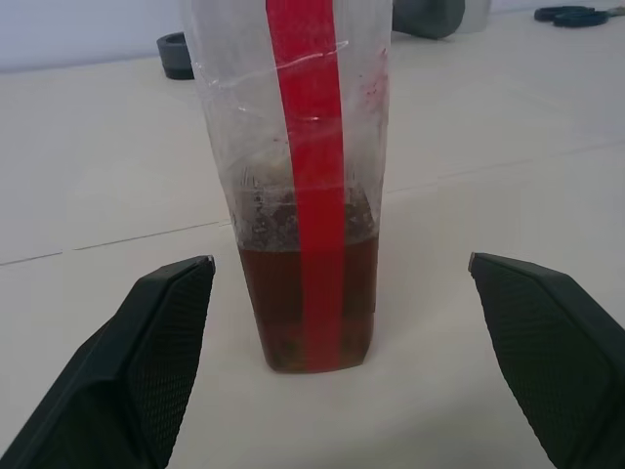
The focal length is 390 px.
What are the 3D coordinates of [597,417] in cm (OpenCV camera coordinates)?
(4.6, 2.8, 6.0)

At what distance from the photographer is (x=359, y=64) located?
90mm

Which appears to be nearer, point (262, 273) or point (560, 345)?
point (560, 345)

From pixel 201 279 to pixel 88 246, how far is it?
171 mm

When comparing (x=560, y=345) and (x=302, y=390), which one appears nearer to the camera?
(x=560, y=345)

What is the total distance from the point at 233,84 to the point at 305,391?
11.0 cm

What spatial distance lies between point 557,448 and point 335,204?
72 mm

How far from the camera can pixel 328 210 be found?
108mm

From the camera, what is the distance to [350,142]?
100 mm

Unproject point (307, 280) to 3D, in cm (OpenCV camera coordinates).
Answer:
(-0.1, 1.3, 12.0)

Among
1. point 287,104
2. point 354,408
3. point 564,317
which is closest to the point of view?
point 564,317

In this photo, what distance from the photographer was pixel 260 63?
88mm

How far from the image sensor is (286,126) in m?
0.095

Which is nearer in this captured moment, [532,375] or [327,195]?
[532,375]

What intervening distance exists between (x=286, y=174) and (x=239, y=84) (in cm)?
2.5

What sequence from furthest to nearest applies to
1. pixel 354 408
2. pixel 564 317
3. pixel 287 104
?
1. pixel 354 408
2. pixel 287 104
3. pixel 564 317

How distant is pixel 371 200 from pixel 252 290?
49 mm

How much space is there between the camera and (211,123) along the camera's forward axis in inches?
3.93

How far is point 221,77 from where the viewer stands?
9.1 centimetres

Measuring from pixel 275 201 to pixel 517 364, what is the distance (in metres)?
0.070

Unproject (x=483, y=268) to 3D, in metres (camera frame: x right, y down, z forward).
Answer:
(0.044, 0.007, 0.097)

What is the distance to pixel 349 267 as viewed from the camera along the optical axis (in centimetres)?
12.0

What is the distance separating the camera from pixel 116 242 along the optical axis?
226 millimetres
